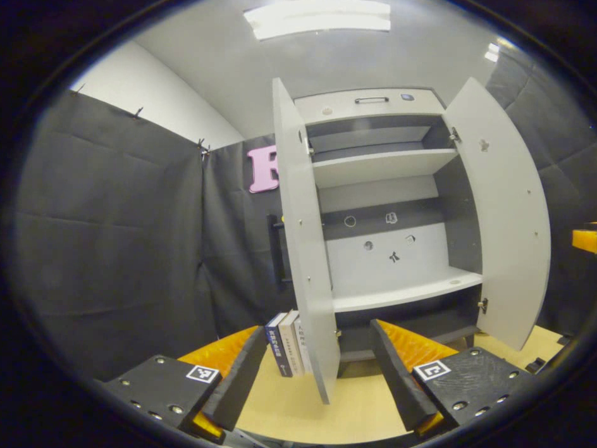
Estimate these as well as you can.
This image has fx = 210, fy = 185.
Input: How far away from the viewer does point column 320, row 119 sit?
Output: ~8.9 inches
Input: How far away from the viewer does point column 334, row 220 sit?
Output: ~11.8 inches
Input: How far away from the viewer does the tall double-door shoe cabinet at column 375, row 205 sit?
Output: ~11.4 inches
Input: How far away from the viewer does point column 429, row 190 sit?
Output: ~10.8 inches
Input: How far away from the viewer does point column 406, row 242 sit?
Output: ~11.0 inches
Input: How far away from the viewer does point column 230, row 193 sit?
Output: ~18.9 inches
